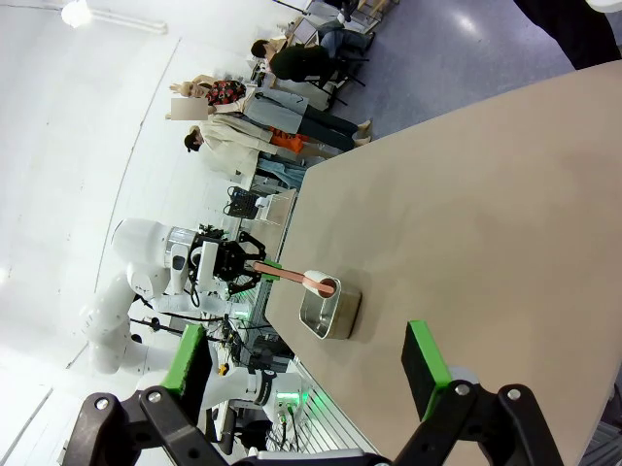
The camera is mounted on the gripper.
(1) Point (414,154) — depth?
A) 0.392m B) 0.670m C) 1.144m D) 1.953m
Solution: B
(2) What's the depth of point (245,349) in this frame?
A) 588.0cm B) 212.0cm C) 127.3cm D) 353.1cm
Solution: B
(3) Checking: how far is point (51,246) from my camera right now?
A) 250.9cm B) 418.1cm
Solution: B
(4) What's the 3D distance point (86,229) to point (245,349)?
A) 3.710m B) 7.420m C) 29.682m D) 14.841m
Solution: A
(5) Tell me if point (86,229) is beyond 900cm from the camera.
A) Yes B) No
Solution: B
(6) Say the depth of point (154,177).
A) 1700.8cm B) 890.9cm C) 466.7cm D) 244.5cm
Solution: C
